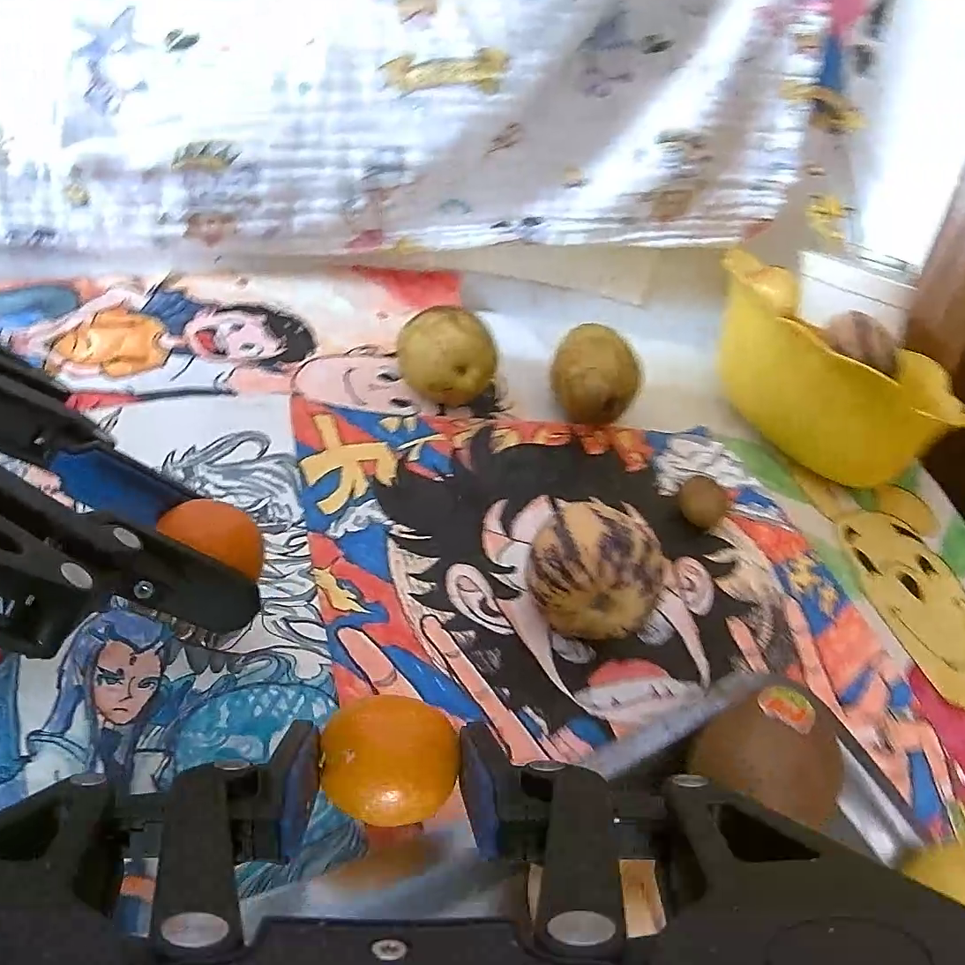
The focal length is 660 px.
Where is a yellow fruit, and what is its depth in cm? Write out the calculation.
Position in the image: (389, 751)
Opposite edges: (389, 695), (389, 826)
Size in pixels = 826 - 695 = 131 px
Physical size ~ 2.9 cm
Distance from the camera = focal length * physical size / size in pixels = 660 * 2.9 / 131 = 14.6 cm
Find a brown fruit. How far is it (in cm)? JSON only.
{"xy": [594, 377], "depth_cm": 32.5}
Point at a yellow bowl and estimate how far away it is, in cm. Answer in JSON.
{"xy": [849, 424], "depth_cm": 32.4}
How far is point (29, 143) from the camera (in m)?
0.265
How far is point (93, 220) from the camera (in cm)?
31.2
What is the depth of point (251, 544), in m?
0.183
